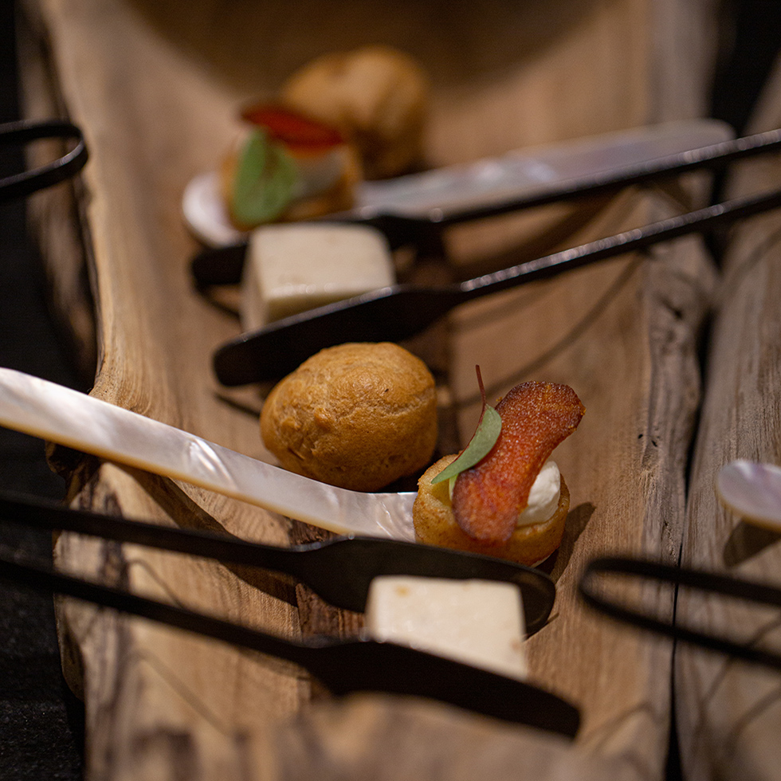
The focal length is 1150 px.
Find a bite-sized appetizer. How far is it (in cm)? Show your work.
Pixel: (505, 480)
Edges: (457, 547), (569, 387)
Apparent span = sqrt((569 - 457)^2 + (547 - 387)^2) = 195 px
True span: about 3.9 cm
Depth = focal length * true span / apparent span = 1150 * 3.9 / 195 = 23.0 cm
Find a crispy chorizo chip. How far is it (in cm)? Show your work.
Pixel: (515, 459)
Edges: (468, 534), (559, 386)
Apparent span = sqrt((559 - 468)^2 + (534 - 386)^2) = 174 px
True span: about 3.4 cm
Depth = focal length * true span / apparent span = 1150 * 3.4 / 174 = 22.5 cm
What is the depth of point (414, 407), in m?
0.253
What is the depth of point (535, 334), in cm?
30.9
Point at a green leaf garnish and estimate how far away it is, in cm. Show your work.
Pixel: (476, 441)
Edges: (433, 484), (493, 408)
Apparent span = sqrt((493 - 433)^2 + (484 - 408)^2) = 97 px
True span: about 1.9 cm
Depth = focal length * true span / apparent span = 1150 * 1.9 / 97 = 22.5 cm
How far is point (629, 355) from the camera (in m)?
0.276
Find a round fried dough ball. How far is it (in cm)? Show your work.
Pixel: (353, 417)
Edges: (260, 429), (436, 404)
Apparent span = sqrt((436 - 260)^2 + (429 - 404)^2) = 178 px
True span: about 3.9 cm
Depth = focal length * true span / apparent span = 1150 * 3.9 / 178 = 25.2 cm
